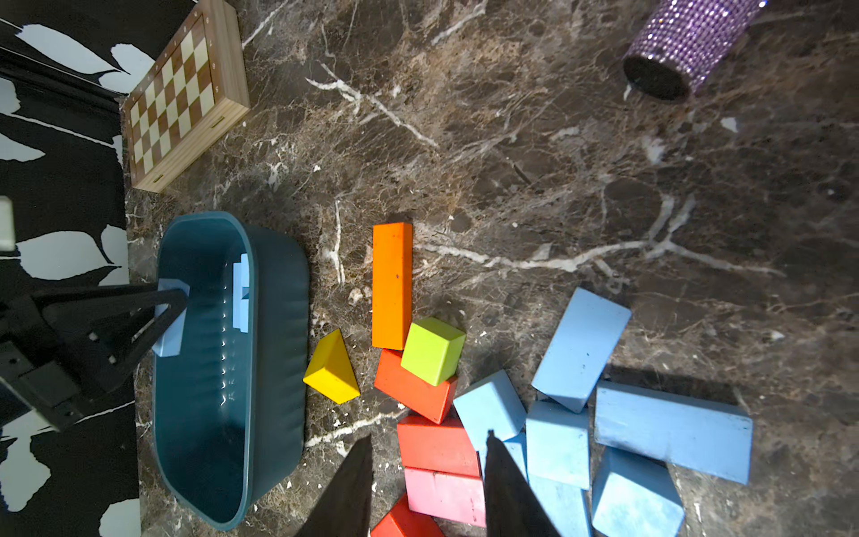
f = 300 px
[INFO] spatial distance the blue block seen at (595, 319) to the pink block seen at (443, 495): 14.8 cm
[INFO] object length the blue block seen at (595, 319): 6.0 cm
